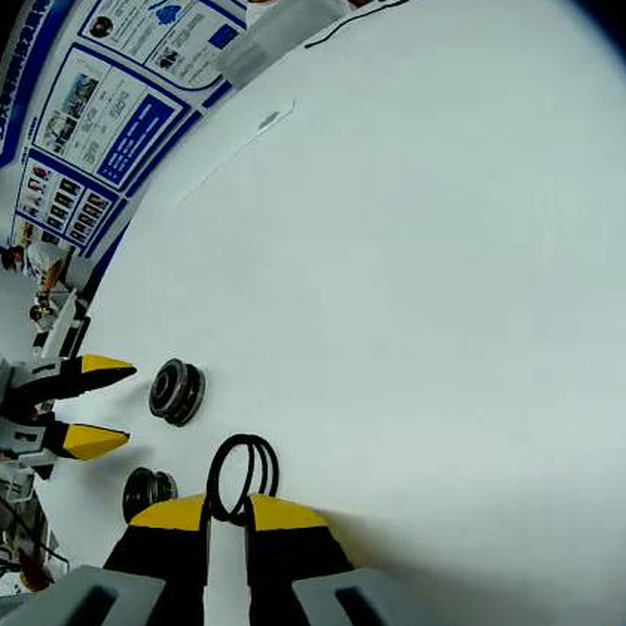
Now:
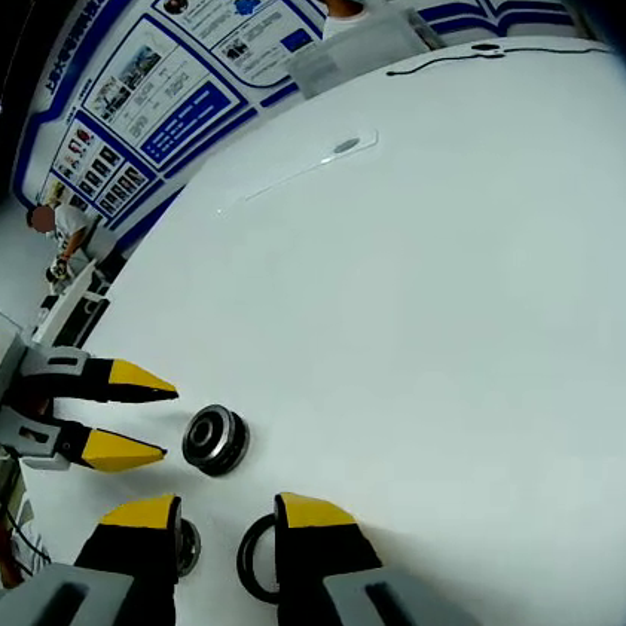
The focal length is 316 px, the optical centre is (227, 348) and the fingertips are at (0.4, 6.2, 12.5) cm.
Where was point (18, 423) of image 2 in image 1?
[13, 429]
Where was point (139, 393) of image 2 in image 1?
[106, 377]
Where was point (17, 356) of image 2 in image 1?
[6, 374]
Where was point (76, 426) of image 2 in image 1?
[58, 423]
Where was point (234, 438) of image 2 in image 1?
[188, 382]
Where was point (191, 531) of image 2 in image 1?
[164, 479]
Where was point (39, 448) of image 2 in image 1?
[30, 446]
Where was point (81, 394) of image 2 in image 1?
[60, 394]
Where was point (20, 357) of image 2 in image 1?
[9, 376]
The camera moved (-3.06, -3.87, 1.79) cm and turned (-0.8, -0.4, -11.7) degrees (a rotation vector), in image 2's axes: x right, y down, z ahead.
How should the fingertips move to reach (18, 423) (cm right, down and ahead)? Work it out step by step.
Same point in image 1: (13, 429)
Lens distortion: too large to triangulate
Depth ~ 17.9 cm
Right of the camera ~ -14.4 cm
Down from the camera ~ 5.2 cm
Offset = (right, down, depth) - fingertips = (-14.4, 5.2, 17.9) - (0.4, 6.2, 12.5) = (-14.8, -1.0, 5.4) cm
Is that point where the fingertips would close? no
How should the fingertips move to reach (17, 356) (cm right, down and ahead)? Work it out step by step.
Same point in image 1: (6, 374)
Lens distortion: too large to triangulate
Depth ~ 19.2 cm
Right of the camera ~ -15.2 cm
Down from the camera ~ 0.6 cm
Offset = (right, down, depth) - fingertips = (-15.2, 0.6, 19.2) - (0.4, 6.2, 12.5) = (-15.6, -5.6, 6.7) cm
Is that point where the fingertips would close? no
